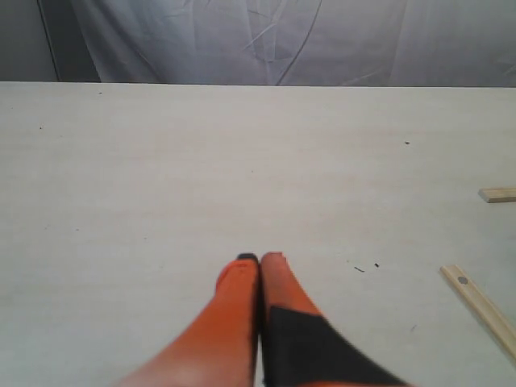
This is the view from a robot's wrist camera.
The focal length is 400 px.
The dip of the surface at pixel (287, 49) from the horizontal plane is 90°.
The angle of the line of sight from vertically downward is 52°.
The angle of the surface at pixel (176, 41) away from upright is 6°.
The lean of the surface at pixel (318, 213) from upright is 90°.
